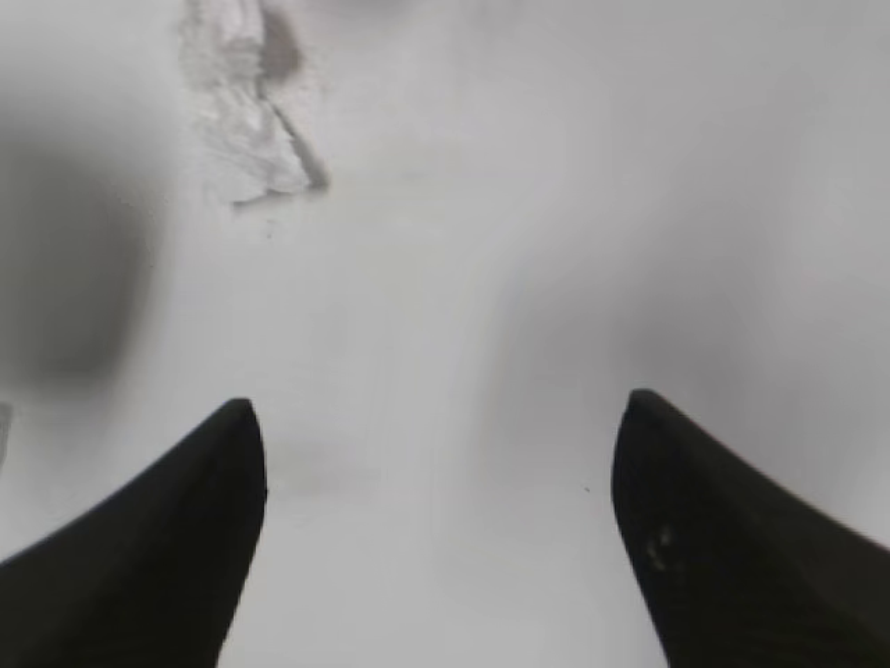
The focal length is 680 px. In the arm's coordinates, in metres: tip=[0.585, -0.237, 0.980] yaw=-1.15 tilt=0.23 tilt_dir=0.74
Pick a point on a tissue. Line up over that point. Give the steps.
Tissue: at (252, 160)
Spot straight below the gripper: (463, 276)
Error right in the image ≈ -0.087 m
Error up in the image ≈ 0.051 m
Image right, in the arm's axes = (cos(yaw), sin(yaw)) = (cos(-1.15), sin(-1.15)) = (0.408, -0.913)
Image up, in the arm's axes = (-sin(yaw), cos(yaw)) = (0.913, 0.408)
Move = error right × image right + error up × image up = -0.087 × (0.408, -0.913) + 0.051 × (0.913, 0.408) = (0.011, 0.100) m
New position = tip + move = (0.585, -0.237) + (0.011, 0.100) = (0.596, -0.137) m
Length of the move = √(0.011² + 0.100²) = 0.101 m
Lined up to begin with (within 0.02 m)? 0.101 ≥ 0.02, so no
